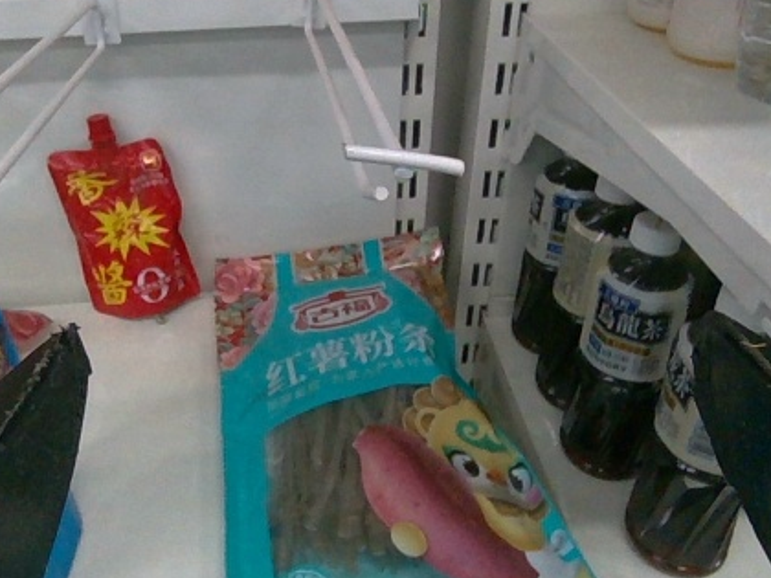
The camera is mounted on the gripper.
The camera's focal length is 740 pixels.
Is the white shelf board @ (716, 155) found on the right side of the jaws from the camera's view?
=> yep
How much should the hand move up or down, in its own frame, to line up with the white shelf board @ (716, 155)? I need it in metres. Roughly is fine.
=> down 0.09
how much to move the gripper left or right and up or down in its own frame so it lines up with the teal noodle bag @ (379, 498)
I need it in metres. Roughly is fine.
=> right 0.03, then down 0.29
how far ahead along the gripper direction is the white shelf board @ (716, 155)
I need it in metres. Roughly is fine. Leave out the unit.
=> 0.24
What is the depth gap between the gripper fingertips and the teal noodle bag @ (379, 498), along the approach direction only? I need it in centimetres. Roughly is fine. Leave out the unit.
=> 20
